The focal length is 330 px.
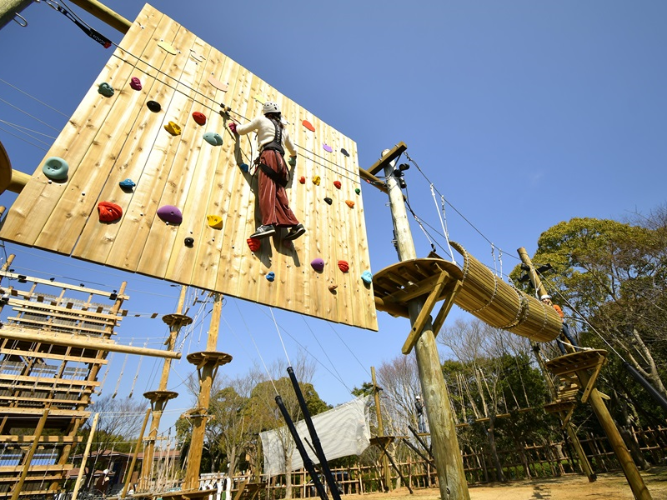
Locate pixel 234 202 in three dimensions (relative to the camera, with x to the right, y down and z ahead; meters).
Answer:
(-0.98, -0.48, 3.27)

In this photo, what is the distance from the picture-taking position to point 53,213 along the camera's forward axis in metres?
2.17

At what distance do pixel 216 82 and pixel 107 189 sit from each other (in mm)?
2003

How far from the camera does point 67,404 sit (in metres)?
11.3

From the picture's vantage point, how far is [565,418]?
29.9 ft

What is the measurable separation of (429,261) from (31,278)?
49.9 feet

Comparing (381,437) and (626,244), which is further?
(626,244)

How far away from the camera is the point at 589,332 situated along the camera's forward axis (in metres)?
14.8

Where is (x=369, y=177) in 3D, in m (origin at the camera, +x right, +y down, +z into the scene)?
(0.60, -1.21, 5.42)

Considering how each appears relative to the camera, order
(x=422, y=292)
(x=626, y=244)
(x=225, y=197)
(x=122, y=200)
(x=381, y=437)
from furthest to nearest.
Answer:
(x=626, y=244), (x=381, y=437), (x=422, y=292), (x=225, y=197), (x=122, y=200)

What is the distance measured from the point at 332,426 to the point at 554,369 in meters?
12.8

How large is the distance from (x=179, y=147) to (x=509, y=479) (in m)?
19.2

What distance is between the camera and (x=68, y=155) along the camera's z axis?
2378 mm

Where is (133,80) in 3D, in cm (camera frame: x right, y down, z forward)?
(-181, -154, 300)

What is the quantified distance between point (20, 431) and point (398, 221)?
22.4 m

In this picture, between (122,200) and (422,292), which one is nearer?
(122,200)

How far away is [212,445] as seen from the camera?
2376cm

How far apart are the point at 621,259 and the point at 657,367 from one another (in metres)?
4.54

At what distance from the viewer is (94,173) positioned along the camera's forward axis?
246 cm

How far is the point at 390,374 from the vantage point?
73.4 feet

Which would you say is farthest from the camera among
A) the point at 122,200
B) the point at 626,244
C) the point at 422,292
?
the point at 626,244

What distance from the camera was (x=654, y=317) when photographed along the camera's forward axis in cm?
1169
